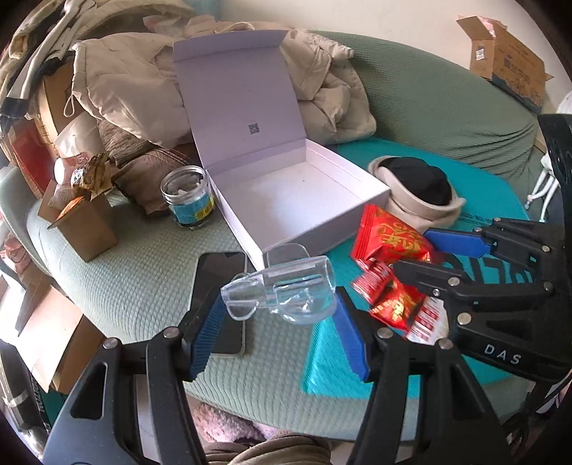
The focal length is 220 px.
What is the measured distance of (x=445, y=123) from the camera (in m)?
0.476

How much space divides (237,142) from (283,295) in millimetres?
338

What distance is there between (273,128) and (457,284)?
39.8cm

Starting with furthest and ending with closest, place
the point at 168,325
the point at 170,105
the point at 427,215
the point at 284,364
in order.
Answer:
the point at 170,105 → the point at 427,215 → the point at 168,325 → the point at 284,364

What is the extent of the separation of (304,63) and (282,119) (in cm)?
21.7

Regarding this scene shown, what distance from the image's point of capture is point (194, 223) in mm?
331

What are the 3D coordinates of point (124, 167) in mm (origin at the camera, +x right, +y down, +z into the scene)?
(-312, -125, 352)

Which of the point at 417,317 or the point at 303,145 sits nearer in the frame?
the point at 417,317

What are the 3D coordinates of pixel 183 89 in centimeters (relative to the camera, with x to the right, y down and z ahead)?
(-16.8, -24.7, 30.1)

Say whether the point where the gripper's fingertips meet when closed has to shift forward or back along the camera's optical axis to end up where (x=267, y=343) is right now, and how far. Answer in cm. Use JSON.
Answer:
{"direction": "forward", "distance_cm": 8.6}

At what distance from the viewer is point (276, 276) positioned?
4.14 inches

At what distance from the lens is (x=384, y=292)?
9.52 inches

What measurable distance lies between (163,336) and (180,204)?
0.862 ft

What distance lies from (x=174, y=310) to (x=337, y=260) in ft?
0.729

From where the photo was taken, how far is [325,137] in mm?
470

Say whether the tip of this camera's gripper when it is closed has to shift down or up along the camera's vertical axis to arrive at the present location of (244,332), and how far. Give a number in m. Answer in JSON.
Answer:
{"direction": "down", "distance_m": 0.079}

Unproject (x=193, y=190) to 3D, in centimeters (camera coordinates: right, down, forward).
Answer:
(-12.2, -5.6, 29.4)

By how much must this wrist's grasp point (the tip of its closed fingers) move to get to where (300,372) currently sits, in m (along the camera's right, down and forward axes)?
(0.022, 0.112, 0.061)

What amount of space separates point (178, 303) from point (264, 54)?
469mm

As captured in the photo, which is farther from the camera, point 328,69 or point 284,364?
point 328,69

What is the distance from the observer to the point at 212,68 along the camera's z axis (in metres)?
0.311

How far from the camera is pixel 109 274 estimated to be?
274 millimetres

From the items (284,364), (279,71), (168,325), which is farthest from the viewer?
(279,71)

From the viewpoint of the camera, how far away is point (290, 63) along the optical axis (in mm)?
425

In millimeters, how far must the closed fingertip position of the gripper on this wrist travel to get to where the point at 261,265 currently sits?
117

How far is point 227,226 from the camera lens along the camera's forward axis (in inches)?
13.43

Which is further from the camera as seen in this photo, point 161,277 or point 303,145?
point 303,145
